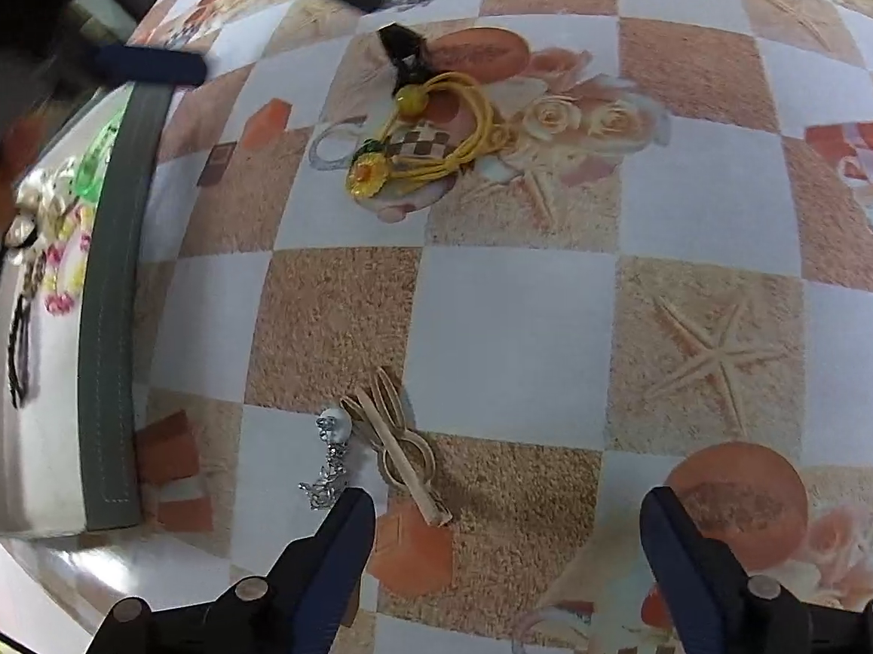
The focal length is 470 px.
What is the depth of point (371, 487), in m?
0.147
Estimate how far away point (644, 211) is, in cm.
14.6
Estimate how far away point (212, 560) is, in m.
0.152
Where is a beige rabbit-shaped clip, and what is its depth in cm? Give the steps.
Position in the image: (377, 411)
Opposite edges: (364, 389), (444, 524)
Apparent span = √((444 - 364)² + (524 - 389)²) = 157 px
True span ≈ 5.2 cm
Distance from the camera = focal length × true span / apparent span = 470 × 5.2 / 157 = 15.6 cm
